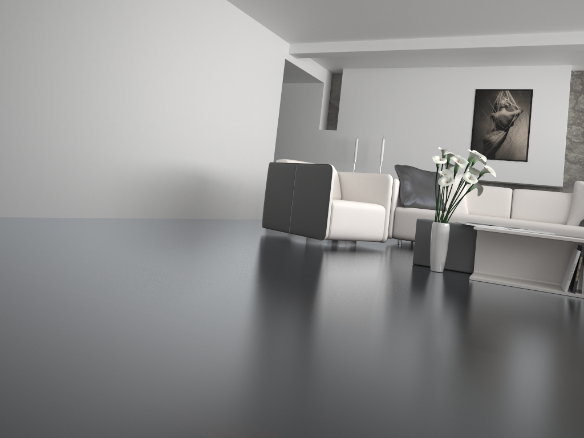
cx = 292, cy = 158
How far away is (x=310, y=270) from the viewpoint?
2644mm

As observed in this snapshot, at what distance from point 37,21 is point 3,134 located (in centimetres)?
87

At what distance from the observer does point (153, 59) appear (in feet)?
15.6

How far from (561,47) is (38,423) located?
244 inches

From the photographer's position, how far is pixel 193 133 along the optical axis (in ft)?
17.6

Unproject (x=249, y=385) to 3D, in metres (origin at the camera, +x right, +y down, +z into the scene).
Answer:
(-0.09, 0.46, 1.01)

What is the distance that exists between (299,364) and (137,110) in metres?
3.85

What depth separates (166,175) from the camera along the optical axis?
5.04 meters

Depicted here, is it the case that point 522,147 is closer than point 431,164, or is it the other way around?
point 522,147

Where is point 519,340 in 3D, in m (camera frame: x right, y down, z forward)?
(0.74, 0.59, 1.63)

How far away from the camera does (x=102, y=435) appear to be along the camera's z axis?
0.75 metres

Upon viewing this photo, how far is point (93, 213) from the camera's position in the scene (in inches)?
167

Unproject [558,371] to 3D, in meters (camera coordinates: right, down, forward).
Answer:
(0.71, 0.57, 1.34)

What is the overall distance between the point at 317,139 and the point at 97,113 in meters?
4.51

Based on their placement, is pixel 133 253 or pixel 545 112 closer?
pixel 133 253

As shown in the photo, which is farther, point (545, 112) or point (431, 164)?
point (431, 164)

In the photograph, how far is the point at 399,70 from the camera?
25.4 feet

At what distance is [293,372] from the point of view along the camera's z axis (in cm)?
111

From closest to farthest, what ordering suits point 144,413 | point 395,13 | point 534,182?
point 144,413 → point 395,13 → point 534,182

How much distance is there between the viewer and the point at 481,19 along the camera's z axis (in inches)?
216

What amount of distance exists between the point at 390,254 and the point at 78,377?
3.30 meters

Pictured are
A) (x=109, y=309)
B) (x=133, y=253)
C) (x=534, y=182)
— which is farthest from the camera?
(x=534, y=182)

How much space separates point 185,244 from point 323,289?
1299 mm
